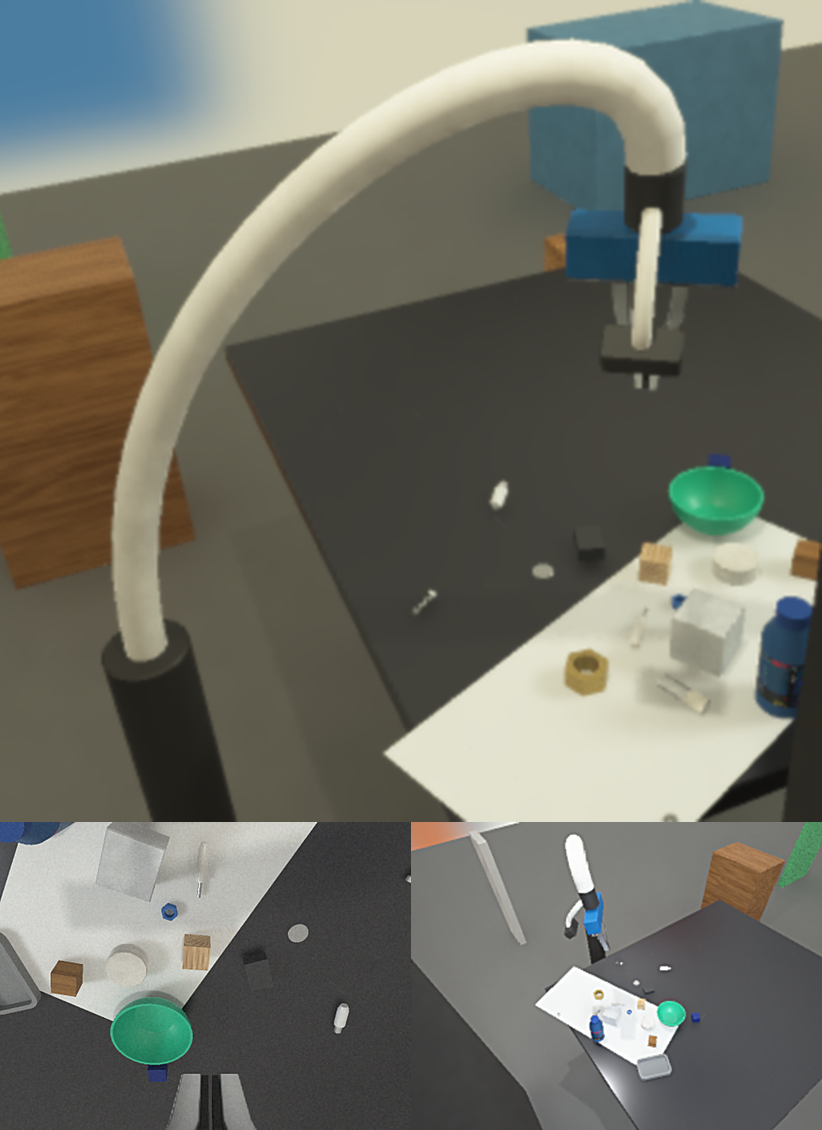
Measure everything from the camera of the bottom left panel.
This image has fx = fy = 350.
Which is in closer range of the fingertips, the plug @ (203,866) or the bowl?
the plug
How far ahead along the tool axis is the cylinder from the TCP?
~292 millimetres
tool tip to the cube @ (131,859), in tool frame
left by 67 millimetres, up by 49 millimetres, forward by 239 millimetres
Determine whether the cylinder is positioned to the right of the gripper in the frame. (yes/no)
no
